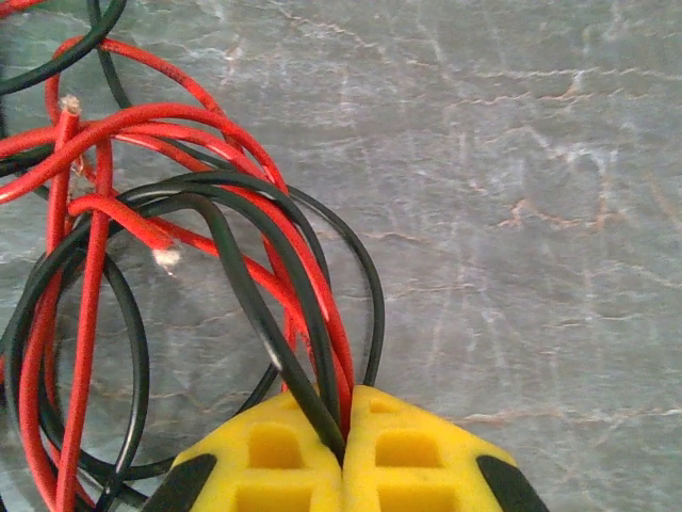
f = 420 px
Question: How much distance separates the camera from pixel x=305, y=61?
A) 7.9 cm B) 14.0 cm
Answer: B

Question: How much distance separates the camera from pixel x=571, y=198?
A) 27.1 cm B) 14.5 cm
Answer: B

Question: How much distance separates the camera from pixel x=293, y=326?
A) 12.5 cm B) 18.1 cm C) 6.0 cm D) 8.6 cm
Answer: A

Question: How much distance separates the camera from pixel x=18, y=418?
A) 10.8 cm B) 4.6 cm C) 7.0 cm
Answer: A

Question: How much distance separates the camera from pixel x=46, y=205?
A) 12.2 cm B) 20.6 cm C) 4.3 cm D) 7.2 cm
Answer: A

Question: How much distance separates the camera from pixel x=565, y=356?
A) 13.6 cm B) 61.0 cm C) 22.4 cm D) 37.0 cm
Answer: A

